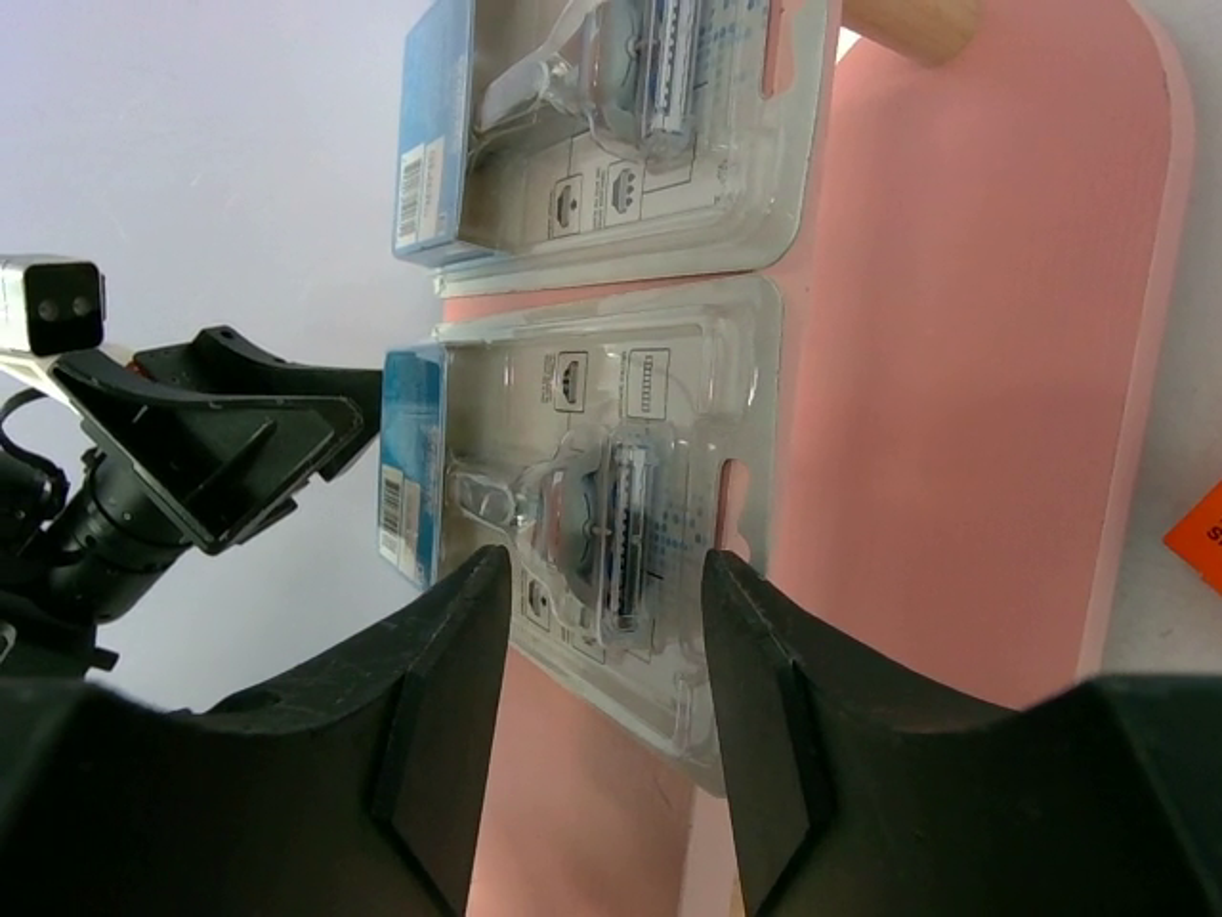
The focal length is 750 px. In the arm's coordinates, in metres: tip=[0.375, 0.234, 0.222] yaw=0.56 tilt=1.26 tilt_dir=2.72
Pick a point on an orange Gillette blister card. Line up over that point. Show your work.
Orange Gillette blister card: pixel (1194, 539)
Where the gripper would land: (662, 547)
Gap right in the image ≈ 0.028 m
Gap up in the image ≈ -0.002 m
Image right, in the arm's axes = (cos(yaw), sin(yaw)) = (cos(0.56), sin(0.56)) = (0.847, 0.531)
Image up, in the arm's axes = (-sin(yaw), cos(yaw)) = (-0.531, 0.847)
Move = gap right * image right + gap up * image up = 0.028 * (0.847, 0.531) + (-0.002) * (-0.531, 0.847) = (0.025, 0.013) m
Goal = tip + move = (0.375, 0.234) + (0.025, 0.013) = (0.400, 0.247) m
Length of the move = sqrt(0.025^2 + 0.013^2) = 0.028 m
Lined up before moving (within 0.02 m)? 0.028 >= 0.02, so no
